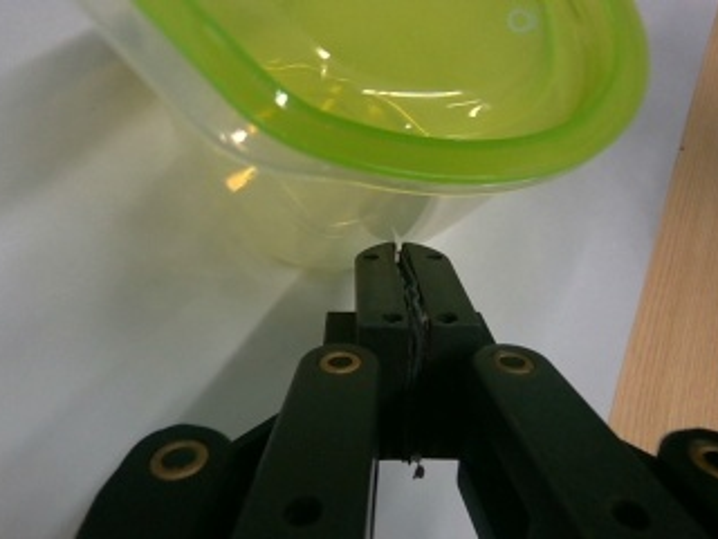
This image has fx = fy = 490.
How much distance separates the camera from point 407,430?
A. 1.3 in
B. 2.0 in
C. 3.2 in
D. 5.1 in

C. 3.2 in

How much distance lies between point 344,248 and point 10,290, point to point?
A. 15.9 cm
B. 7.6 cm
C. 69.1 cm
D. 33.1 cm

B. 7.6 cm

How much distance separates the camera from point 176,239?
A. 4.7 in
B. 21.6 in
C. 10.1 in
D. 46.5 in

A. 4.7 in

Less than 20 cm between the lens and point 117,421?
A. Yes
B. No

A. Yes

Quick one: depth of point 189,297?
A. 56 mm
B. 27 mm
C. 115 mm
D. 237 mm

C. 115 mm

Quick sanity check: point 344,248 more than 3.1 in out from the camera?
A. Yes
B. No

A. Yes

